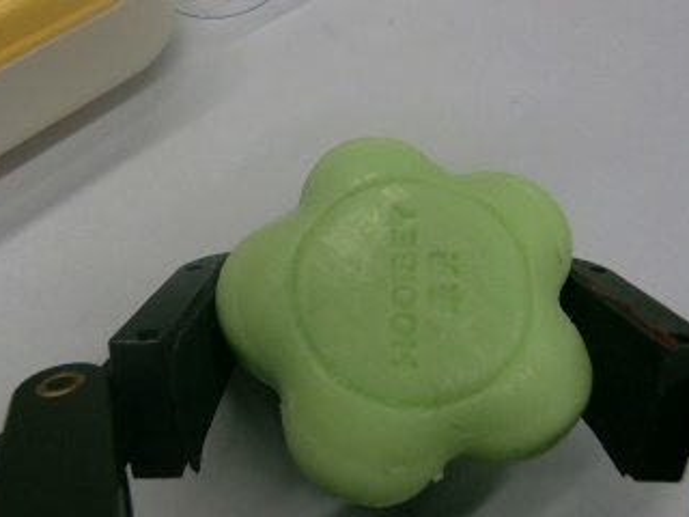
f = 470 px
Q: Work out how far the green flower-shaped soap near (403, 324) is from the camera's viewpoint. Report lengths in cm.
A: 7 cm
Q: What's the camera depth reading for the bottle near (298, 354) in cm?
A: bottle not found
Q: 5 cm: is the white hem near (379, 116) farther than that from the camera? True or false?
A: not in this picture
